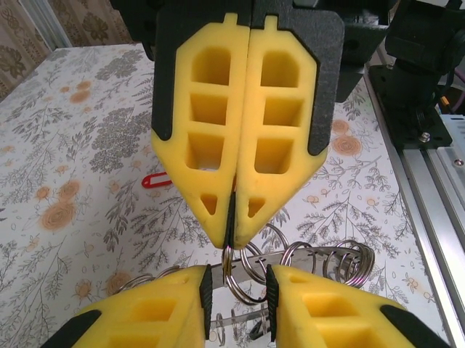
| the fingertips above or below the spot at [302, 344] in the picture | above |
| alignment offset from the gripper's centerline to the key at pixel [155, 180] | 11.2 cm left, then 10.5 cm down |
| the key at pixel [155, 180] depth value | 38.7 cm |
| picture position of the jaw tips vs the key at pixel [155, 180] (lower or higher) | lower |
